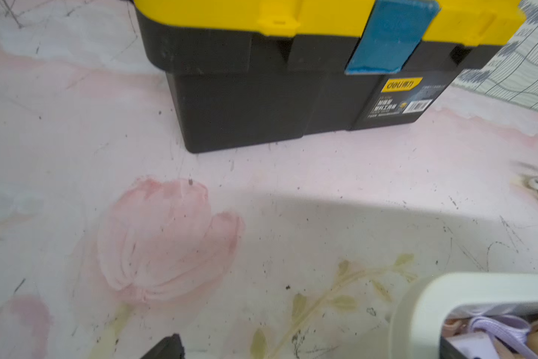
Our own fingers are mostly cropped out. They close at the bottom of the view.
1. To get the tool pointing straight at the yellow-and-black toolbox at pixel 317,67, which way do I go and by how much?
Right by 1.3 cm and up by 9.1 cm.
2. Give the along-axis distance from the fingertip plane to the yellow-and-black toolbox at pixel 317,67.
Approx. 16.3 cm.
